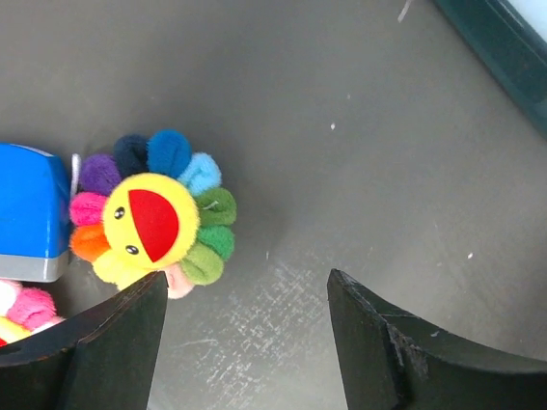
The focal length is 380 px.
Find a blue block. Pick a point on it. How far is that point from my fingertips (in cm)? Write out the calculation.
Where the fingertips would meet: at (245, 280), depth ≈ 14.9 cm
Blue block: at (5, 229), depth ≈ 14.4 cm
Ahead = object depth − fingertip depth = 14.4 − 14.9 = -0.5 cm
Right of the fingertips ≈ -9.2 cm
Down from the fingertips ≈ -2.0 cm
Total distance = √(ahead² + right² + down²) = √((-0.5)² + (-9.2)² + (-2.0)²) = 9.4 cm
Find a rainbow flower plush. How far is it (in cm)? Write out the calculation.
Position in the image: (153, 209)
Opposite edges: (70, 214), (235, 214)
Span in the image = 235 − 70 = 165 px
True span ≈ 6.8 cm
Depth = focal length × true span / span in the image = 380 × 6.8 / 165 = 15.7 cm
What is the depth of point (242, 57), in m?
0.164
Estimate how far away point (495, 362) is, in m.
0.062
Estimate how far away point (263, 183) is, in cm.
17.7
